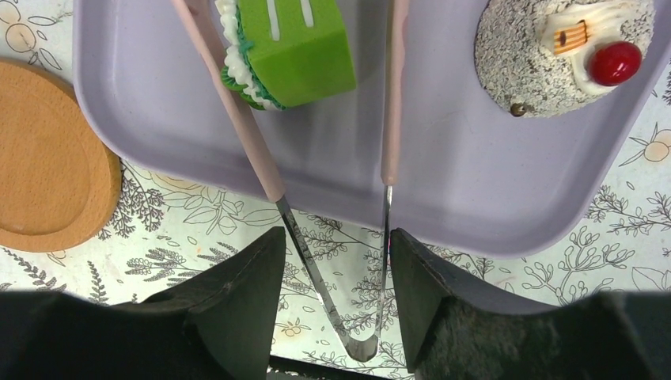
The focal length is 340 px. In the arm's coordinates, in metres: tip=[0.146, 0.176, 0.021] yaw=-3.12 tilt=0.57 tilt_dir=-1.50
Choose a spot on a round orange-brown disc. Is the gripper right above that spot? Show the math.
Round orange-brown disc: at (59, 166)
Going straight down, the gripper lands at: (338, 225)
Gap right in the image ≈ -0.125 m
Gap up in the image ≈ 0.029 m
Image right, in the arm's axes = (cos(yaw), sin(yaw)) = (cos(-3.12), sin(-3.12)) = (-1.000, -0.022)
Image up, in the arm's axes = (-sin(yaw), cos(yaw)) = (0.022, -1.000)
Move = gap right × image right + gap up × image up = -0.125 × (-1.000, -0.022) + 0.029 × (0.022, -1.000) = (0.126, -0.026) m
New position = tip + move = (0.146, 0.176) + (0.126, -0.026) = (0.272, 0.150) m
Length of the move = √(0.126² + (-0.026)²) = 0.129 m
Lined up (within 0.02 m)? 0.129 ≥ 0.02, so no
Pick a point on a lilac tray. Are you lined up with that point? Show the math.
Lilac tray: at (502, 173)
Going straight down, the gripper lands at: (338, 225)
Gap right in the image ≈ 0.076 m
Gap up in the image ≈ 0.024 m
Image right, in the arm's axes = (cos(yaw), sin(yaw)) = (cos(-3.12), sin(-3.12)) = (-1.000, -0.022)
Image up, in the arm's axes = (-sin(yaw), cos(yaw)) = (0.022, -1.000)
Move = gap right × image right + gap up × image up = 0.076 × (-1.000, -0.022) + 0.024 × (0.022, -1.000) = (-0.075, -0.026) m
New position = tip + move = (0.146, 0.176) + (-0.075, -0.026) = (0.071, 0.150) m
Length of the move = √((-0.075)² + (-0.026)²) = 0.079 m
Lined up (within 0.02 m)? 0.079 ≥ 0.02, so no
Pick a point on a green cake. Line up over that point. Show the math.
Green cake: at (290, 67)
Going straight down, the gripper lands at: (338, 225)
Gap right in the image ≈ -0.012 m
Gap up in the image ≈ 0.068 m
Image right, in the arm's axes = (cos(yaw), sin(yaw)) = (cos(-3.12), sin(-3.12)) = (-1.000, -0.022)
Image up, in the arm's axes = (-sin(yaw), cos(yaw)) = (0.022, -1.000)
Move = gap right × image right + gap up × image up = -0.012 × (-1.000, -0.022) + 0.068 × (0.022, -1.000) = (0.013, -0.068) m
New position = tip + move = (0.146, 0.176) + (0.013, -0.068) = (0.159, 0.108) m
Length of the move = √(0.013² + (-0.068)²) = 0.069 m
Lined up already (within 0.02 m)? 0.069 ≥ 0.02, so no
